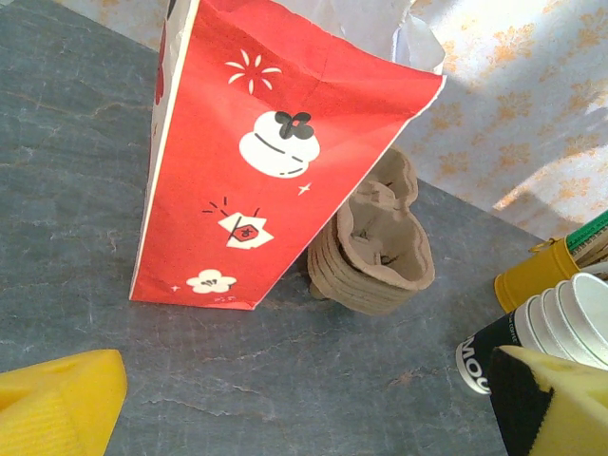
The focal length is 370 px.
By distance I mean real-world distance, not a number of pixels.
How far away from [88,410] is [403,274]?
1.042 ft

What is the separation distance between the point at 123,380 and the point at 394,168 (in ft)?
1.370

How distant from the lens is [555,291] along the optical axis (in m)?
0.344

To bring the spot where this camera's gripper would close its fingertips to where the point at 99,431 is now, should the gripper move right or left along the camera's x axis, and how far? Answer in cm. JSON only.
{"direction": "left", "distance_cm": 4.7}

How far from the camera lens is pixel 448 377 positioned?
1.369 feet

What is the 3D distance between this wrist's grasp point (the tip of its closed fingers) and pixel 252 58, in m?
0.117

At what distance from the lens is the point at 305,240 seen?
26.1 centimetres

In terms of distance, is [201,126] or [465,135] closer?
[201,126]

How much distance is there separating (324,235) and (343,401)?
15.6 centimetres

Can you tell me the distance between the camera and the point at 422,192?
0.606 metres

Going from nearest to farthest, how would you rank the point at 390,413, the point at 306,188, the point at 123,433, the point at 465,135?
the point at 306,188 < the point at 123,433 < the point at 390,413 < the point at 465,135

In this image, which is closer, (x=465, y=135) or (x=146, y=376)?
(x=146, y=376)

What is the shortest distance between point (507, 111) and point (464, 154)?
91mm

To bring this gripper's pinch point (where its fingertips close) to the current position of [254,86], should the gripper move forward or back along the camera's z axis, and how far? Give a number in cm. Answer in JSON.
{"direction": "forward", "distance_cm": 6.6}

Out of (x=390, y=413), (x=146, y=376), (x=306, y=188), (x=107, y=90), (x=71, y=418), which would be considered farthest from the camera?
(x=107, y=90)

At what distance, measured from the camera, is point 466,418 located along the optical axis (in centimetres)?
39.7

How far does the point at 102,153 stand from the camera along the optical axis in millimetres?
378

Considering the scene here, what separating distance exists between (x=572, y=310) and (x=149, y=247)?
13.70 inches

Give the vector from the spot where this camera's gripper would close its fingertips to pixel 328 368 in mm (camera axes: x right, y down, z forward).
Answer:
(26, 99, 264)

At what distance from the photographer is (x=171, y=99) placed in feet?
0.528

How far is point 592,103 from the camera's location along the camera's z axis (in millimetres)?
531

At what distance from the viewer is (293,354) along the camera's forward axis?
1.147 feet

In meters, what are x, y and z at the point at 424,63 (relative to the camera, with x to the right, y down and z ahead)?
(0.060, -0.080, 0.179)

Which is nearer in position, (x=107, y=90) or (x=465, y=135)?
(x=107, y=90)

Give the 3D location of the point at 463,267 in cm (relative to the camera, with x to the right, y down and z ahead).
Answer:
(23.9, 5.6, 54.3)

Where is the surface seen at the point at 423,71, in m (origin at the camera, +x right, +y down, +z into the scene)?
(0.055, -0.069, 0.164)

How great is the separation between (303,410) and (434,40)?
296mm
